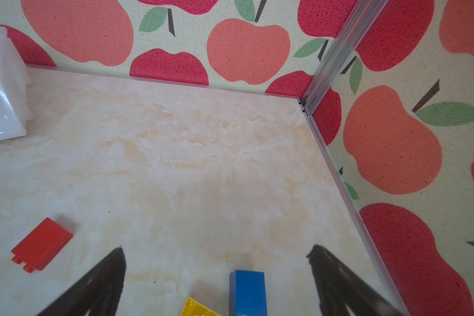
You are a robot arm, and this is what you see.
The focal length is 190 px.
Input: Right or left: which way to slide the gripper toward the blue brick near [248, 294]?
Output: Right, as far as I can tell.
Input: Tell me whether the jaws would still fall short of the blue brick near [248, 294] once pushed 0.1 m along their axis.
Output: no
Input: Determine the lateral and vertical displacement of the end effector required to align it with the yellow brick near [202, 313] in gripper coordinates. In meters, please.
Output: Move 0.014 m left and 0.133 m down.
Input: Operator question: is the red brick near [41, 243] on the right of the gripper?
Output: no
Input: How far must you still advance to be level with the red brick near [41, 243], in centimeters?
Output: 7.8 cm from the fingertips.
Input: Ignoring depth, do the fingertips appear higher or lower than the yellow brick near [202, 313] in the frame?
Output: In the frame, the fingertips appear higher than the yellow brick near [202, 313].
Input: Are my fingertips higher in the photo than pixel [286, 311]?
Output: Yes.
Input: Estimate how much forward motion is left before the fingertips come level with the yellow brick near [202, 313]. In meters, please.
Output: The yellow brick near [202, 313] is 0.038 m ahead.
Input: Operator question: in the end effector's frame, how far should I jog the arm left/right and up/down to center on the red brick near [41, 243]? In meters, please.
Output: Move 0.185 m left and 0.088 m down.
